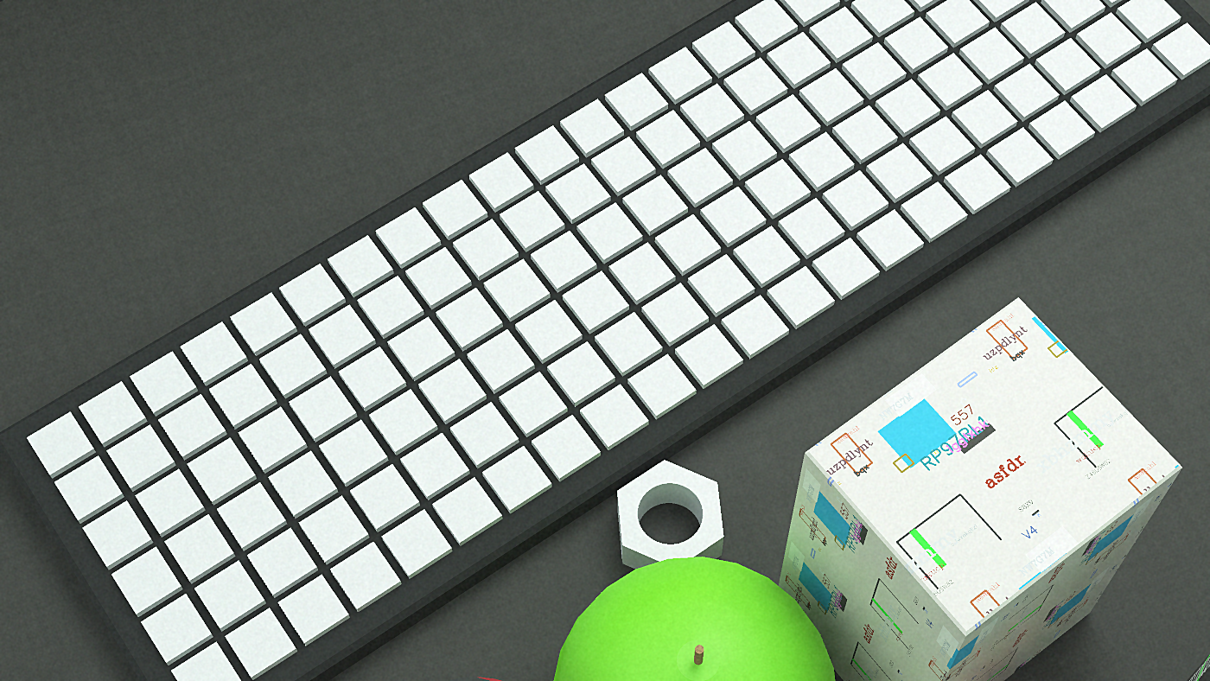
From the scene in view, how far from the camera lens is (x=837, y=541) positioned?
0.55m

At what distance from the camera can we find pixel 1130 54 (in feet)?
2.34

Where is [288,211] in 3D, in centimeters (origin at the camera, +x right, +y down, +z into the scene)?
(-11.1, -4.5, 70.6)

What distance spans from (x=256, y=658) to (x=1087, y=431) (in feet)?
0.85

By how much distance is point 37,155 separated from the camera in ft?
2.35

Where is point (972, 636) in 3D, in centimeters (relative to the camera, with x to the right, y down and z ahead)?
(9.5, 7.6, 51.7)

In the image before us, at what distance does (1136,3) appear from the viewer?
0.72 metres

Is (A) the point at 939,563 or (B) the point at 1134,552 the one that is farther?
(B) the point at 1134,552

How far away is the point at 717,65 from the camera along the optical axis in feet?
2.33

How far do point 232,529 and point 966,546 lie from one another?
9.47 inches

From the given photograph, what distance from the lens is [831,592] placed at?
0.58 metres

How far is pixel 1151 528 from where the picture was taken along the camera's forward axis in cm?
65.0

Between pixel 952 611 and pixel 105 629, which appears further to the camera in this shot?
pixel 105 629

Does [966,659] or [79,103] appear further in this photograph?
[79,103]

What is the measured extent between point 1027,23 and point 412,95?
0.22m

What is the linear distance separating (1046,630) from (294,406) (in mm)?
248

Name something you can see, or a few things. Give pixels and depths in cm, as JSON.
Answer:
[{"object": "keyboard", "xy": [571, 313], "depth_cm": 67.1}, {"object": "nut", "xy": [673, 491], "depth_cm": 64.6}]

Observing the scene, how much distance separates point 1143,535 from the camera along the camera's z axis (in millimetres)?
649
